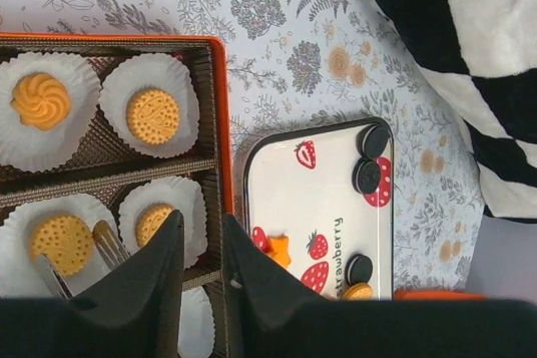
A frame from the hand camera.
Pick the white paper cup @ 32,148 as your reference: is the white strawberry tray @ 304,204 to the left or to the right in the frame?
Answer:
right
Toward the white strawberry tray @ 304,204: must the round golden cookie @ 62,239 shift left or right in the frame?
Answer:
right
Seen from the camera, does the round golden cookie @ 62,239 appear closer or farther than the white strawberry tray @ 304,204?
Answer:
closer
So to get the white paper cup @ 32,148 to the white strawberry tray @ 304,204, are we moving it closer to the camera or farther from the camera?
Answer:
farther
